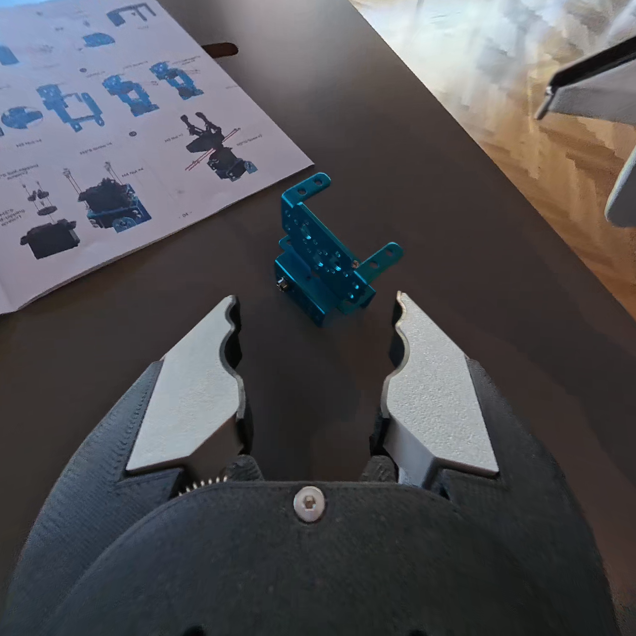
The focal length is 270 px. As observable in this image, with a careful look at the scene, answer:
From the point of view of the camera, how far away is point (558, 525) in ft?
0.165

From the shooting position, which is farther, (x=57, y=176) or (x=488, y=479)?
(x=57, y=176)

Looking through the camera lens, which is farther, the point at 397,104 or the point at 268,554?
the point at 397,104

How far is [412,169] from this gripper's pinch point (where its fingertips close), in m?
0.148

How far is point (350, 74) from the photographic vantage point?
25.5cm

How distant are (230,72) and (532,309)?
0.314m

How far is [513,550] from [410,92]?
0.334 meters

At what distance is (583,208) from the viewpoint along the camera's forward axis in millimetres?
1761

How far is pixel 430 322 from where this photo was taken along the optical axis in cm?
10.7

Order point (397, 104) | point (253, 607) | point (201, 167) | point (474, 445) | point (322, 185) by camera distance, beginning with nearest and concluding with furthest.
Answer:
point (253, 607), point (474, 445), point (322, 185), point (201, 167), point (397, 104)

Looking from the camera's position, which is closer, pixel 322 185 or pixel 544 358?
pixel 322 185

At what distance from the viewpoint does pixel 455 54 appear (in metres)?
2.250

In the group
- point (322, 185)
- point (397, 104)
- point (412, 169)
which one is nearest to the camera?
point (322, 185)

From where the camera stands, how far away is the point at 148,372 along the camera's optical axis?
8.5 centimetres

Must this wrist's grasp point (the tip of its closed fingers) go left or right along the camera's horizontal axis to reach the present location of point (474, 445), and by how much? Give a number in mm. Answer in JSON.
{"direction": "right", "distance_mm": 38}

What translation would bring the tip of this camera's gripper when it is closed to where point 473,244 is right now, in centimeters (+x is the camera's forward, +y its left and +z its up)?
(4.5, -11.6, 4.0)

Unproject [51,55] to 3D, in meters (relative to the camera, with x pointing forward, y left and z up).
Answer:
(0.218, 0.218, 0.215)

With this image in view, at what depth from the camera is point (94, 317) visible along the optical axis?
15.0 centimetres

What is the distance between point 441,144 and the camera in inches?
9.17

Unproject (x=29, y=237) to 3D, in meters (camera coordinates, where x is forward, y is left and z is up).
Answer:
(0.160, 0.173, 0.048)

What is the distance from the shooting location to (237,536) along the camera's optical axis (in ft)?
0.151

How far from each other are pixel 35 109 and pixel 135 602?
0.307 m

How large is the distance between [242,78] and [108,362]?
10.16 inches

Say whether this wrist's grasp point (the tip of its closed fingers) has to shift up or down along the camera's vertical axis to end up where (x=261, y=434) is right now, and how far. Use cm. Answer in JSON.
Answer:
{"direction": "down", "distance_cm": 7.5}

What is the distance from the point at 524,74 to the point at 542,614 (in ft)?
11.474

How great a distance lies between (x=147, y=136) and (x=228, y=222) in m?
0.098

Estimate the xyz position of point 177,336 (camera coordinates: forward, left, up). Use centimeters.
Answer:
(15.2, 8.0, -1.1)
